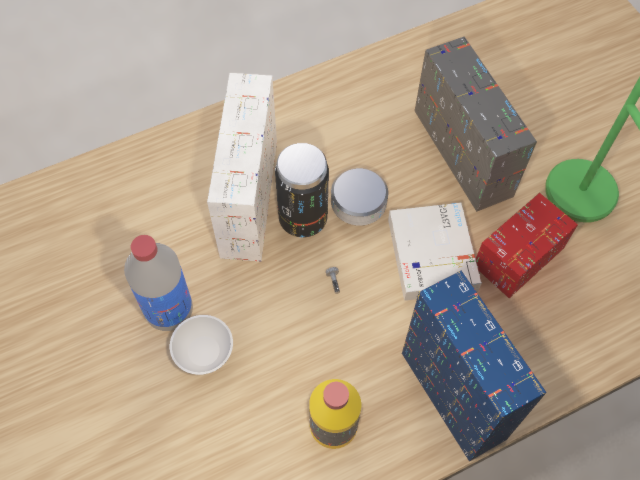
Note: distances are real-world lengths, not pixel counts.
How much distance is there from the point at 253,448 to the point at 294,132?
0.503m

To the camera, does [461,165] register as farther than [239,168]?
Yes

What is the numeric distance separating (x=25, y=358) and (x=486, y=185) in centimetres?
68.5

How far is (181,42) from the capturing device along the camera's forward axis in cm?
217.9

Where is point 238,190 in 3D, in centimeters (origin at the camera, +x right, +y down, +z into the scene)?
(-10.5, -6.4, 103.6)

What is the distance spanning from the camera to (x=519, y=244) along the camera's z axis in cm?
110.2

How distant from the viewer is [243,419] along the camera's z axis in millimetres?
1059

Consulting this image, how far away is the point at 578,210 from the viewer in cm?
119.7

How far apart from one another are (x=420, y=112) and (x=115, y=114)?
3.449ft

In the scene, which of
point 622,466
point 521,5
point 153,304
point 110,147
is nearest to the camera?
point 153,304

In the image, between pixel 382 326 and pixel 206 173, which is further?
pixel 206 173

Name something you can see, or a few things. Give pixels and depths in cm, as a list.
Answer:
- bottle (158, 283): 99.7 cm

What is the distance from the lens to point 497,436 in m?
0.966

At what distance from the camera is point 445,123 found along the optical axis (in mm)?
1198

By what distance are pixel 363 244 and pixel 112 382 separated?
0.404 m

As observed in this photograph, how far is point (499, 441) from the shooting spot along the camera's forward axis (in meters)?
1.020

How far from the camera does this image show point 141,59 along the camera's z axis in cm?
215.0

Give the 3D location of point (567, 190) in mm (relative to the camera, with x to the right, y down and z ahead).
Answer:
(374, -75, 1213)
